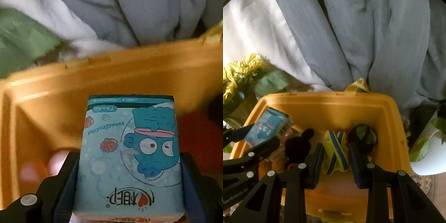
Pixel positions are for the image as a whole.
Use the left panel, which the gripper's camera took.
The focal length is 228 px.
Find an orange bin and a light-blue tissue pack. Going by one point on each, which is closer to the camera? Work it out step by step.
Orange bin: pixel (131, 66), depth ≈ 19.7 cm
Light-blue tissue pack: pixel (129, 156), depth ≈ 10.8 cm
Comparison: 10.8 < 19.7
Answer: light-blue tissue pack
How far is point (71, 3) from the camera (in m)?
0.30
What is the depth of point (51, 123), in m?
0.21
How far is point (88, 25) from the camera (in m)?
0.33
